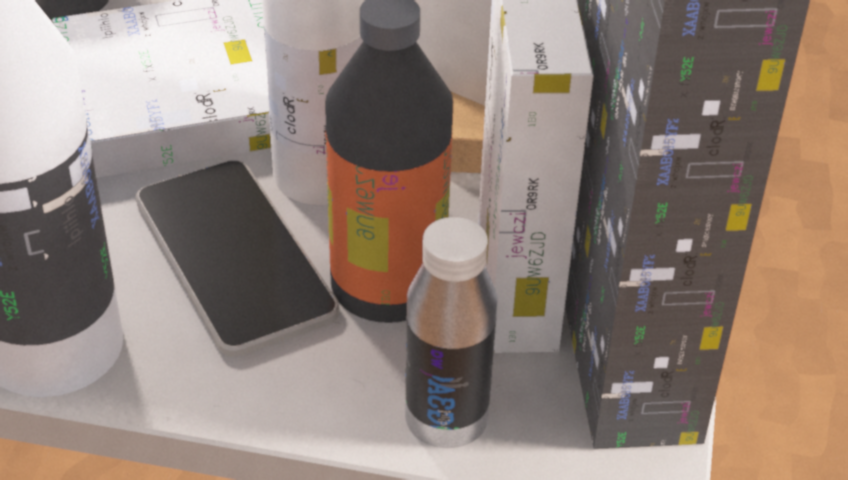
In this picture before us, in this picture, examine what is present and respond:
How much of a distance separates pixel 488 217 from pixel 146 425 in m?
0.213

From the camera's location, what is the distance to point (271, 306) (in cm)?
82.8

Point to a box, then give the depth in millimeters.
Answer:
[533,164], 724 millimeters

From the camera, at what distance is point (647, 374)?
73.2 cm

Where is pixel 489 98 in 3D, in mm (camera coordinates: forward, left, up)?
(795, -35, 75)

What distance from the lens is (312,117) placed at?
2.807ft

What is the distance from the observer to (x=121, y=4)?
105.0 cm

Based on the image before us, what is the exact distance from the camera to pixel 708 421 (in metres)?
0.761

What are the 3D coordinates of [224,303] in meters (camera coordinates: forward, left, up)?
(0.829, 0.111, -0.035)

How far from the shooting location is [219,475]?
30.97 inches

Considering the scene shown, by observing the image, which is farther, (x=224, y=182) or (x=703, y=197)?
(x=224, y=182)

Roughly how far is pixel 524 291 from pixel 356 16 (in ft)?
0.587

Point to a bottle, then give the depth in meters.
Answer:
[450, 336], 0.711 meters

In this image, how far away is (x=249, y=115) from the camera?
36.17 inches

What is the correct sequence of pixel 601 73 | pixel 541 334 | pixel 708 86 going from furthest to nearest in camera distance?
pixel 541 334 → pixel 601 73 → pixel 708 86

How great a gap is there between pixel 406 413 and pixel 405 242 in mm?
90

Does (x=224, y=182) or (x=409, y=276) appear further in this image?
(x=224, y=182)

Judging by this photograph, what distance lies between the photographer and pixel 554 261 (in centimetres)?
77.0

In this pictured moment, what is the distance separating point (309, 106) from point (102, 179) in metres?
0.152
